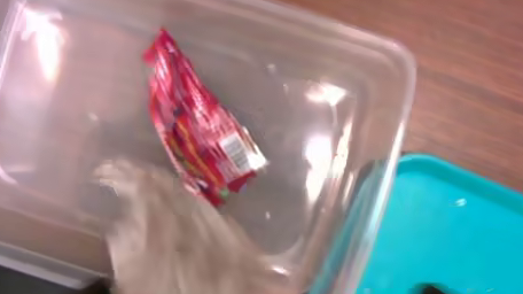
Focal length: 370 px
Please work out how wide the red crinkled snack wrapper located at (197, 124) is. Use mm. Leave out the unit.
50

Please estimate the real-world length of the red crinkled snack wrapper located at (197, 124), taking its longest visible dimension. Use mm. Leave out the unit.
105

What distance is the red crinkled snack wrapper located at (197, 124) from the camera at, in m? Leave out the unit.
0.27

